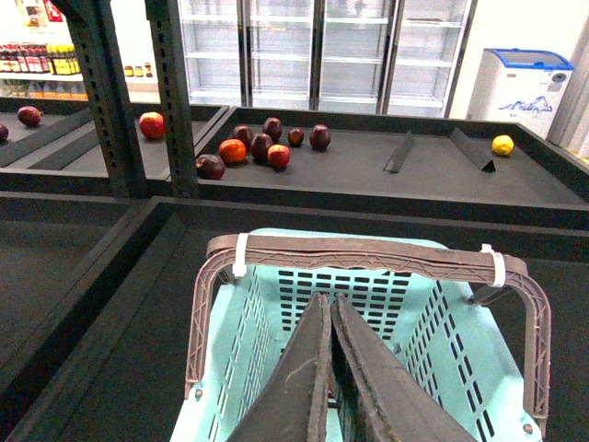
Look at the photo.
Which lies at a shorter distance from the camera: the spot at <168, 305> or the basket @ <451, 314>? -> the basket @ <451, 314>
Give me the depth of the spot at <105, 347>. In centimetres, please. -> about 57 cm
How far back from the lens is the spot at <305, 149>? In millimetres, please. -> about 1375 mm
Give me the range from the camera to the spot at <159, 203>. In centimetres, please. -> about 83 cm
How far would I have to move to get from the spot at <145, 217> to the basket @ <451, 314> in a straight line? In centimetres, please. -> about 62 cm
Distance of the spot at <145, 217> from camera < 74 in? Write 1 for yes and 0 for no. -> 1
